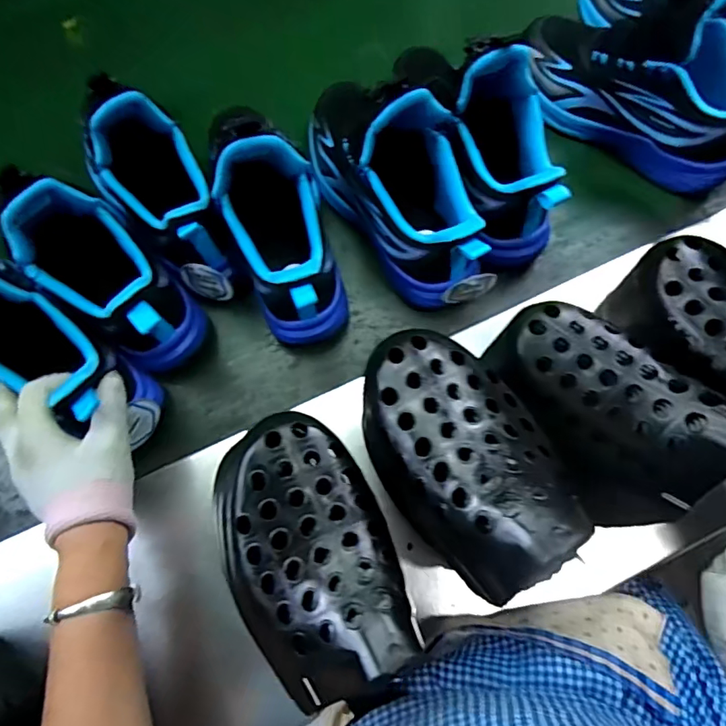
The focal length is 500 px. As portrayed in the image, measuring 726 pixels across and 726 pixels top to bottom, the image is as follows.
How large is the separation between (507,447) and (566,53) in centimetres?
44.4

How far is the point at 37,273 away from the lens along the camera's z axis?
378 mm

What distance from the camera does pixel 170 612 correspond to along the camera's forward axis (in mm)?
403

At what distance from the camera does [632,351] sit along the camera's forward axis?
0.318 meters

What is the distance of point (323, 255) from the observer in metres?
0.405

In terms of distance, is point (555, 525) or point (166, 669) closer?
point (555, 525)

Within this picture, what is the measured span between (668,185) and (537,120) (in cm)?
19.6

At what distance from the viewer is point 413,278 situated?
44.4cm

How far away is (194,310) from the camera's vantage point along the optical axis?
17.66 inches

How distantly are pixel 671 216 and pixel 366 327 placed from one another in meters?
0.328

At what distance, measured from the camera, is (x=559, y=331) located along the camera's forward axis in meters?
0.327

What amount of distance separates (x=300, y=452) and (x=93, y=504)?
161 millimetres

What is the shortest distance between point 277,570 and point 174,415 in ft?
0.854

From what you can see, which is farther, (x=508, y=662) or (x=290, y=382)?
(x=290, y=382)

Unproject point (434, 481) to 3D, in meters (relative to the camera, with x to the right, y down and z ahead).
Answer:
(0.036, 0.059, 0.251)

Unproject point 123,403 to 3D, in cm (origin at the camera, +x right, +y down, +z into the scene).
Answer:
(-18.0, 3.1, 37.7)

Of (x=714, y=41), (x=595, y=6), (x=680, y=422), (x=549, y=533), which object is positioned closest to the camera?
(x=549, y=533)

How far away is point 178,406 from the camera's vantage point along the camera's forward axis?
0.477m

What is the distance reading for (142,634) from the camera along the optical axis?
14.90 inches

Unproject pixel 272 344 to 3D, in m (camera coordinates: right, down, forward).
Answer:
(-0.086, -0.017, 0.474)

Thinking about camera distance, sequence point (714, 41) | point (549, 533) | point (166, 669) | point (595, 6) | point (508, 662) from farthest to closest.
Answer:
point (595, 6), point (714, 41), point (166, 669), point (508, 662), point (549, 533)

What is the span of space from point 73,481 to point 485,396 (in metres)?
0.273

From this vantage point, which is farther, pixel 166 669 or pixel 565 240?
pixel 565 240
